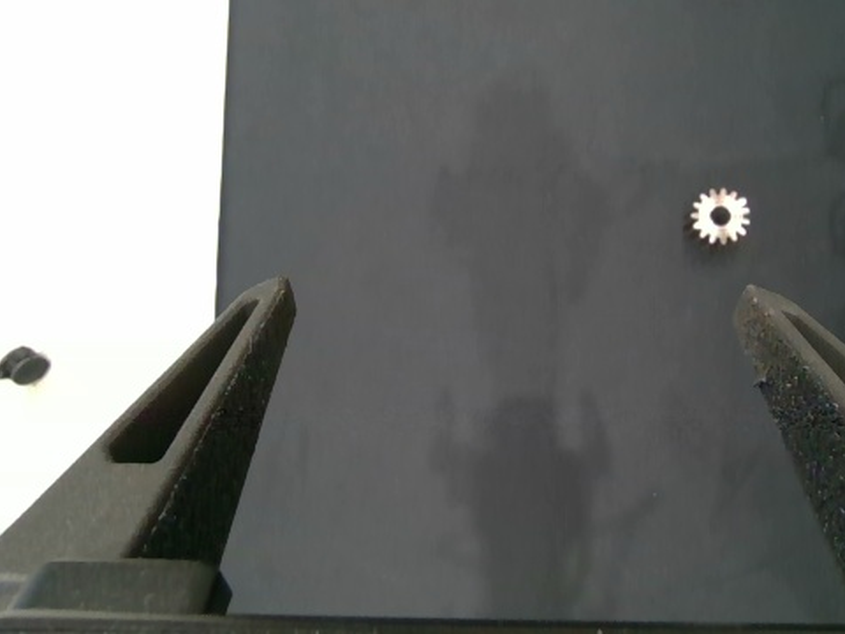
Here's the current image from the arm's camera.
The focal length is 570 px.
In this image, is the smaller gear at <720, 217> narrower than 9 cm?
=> Yes
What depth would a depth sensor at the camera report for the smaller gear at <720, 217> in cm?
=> Approx. 42.5 cm
